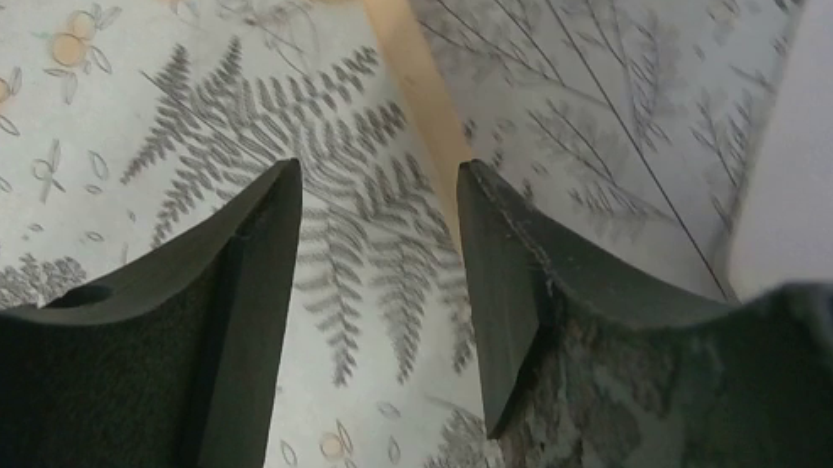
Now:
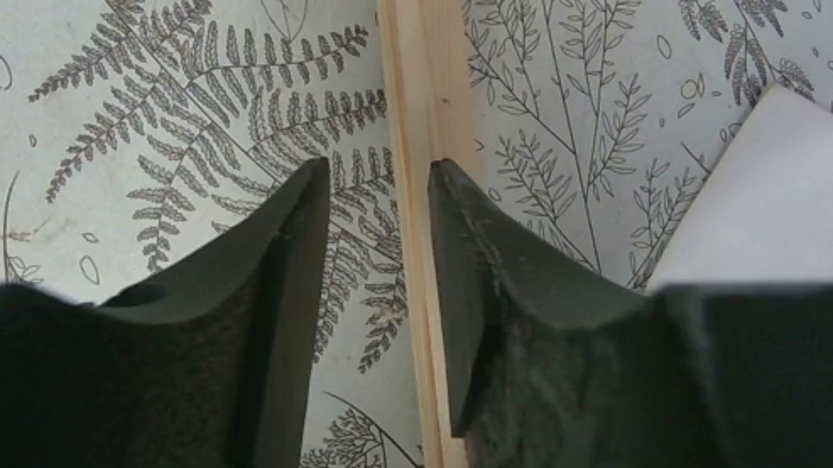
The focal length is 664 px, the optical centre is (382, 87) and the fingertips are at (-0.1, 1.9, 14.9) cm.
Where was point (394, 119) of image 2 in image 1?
[414, 123]
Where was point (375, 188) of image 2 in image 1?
[422, 190]
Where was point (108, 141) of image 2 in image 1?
[187, 201]
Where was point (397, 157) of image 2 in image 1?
[427, 158]
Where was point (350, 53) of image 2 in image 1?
[365, 73]
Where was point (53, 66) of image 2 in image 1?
[133, 151]
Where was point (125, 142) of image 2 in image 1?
[200, 199]
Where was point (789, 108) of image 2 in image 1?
out of view
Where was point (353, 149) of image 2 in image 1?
[391, 158]
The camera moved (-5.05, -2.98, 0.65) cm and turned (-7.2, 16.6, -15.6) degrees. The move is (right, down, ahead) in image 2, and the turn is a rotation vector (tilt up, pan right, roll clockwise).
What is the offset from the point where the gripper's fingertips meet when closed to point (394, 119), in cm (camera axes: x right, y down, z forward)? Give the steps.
Same point in image 1: (414, 123)
Lens distortion: small
Without the rotation = (414, 123) rotated by (7.2, -16.6, 15.6) degrees = (221, 20)
Shift in x = 221 - 394 = -173 px
Pixels from centre = 221 - 382 = -161 px
Depth = (focal length * move right - pixels from centre * move ahead) / shift = (664 * (-5.05) - (-161) * 0.65) / (-173) = (-3353.2 - (-104.65)) / (-173) = -3248.55 / (-173) = 18.8 cm
Right of the camera = (x - centre x) * depth / focal length = (394 - 382) * 18.8 / 664 = 0.3 cm
Down from the camera = (y - centre y) * depth / focal length = (119 - 87) * 18.8 / 664 = 0.9 cm
Offset = (right, down, depth) - fingertips = (0.3, 0.9, 18.8) - (-0.1, 1.9, 14.9) = (0.4, -1.0, 3.9) cm
Would closing now pinch that exact spot? no
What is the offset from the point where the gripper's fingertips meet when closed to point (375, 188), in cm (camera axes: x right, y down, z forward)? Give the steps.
Same point in image 1: (422, 190)
Lens distortion: small
Without the rotation = (422, 190) rotated by (7.2, -16.6, 15.6) degrees = (211, 88)
Shift in x = 211 - 375 = -164 px
Pixels from centre = 211 - 382 = -171 px
Depth = (focal length * move right - pixels from centre * move ahead) / shift = (664 * (-5.05) - (-171) * 0.65) / (-164) = (-3353.2 - (-111.15)) / (-164) = -3242.05 / (-164) = 19.8 cm
Right of the camera = (x - centre x) * depth / focal length = (375 - 382) * 19.8 / 664 = -0.2 cm
Down from the camera = (y - centre y) * depth / focal length = (188 - 87) * 19.8 / 664 = 3.0 cm
Offset = (right, down, depth) - fingertips = (-0.2, 3.0, 19.8) - (-0.1, 1.9, 14.9) = (-0.1, 1.1, 4.9) cm
Would closing now pinch that exact spot? no
